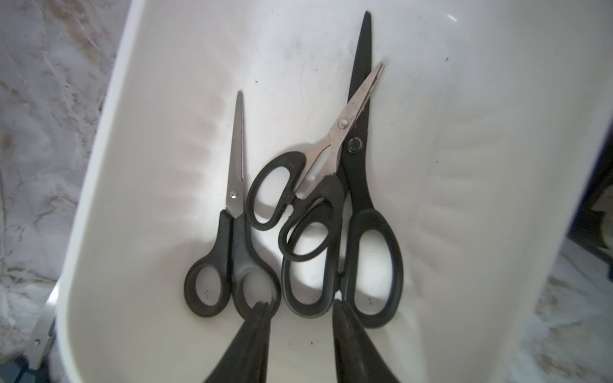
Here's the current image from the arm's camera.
By my estimate, the spot at pixel (529, 326) is 129 millimetres from the camera.
By my estimate, the spot at pixel (475, 93) is 126 millimetres from the camera.
Measured in 3D, the distance from the spot at pixel (529, 326) to the spot at pixel (269, 64) is 221 millimetres.
Ranking the spot at pixel (138, 23) and the spot at pixel (274, 202) by depth, the farther comes out as the spot at pixel (274, 202).
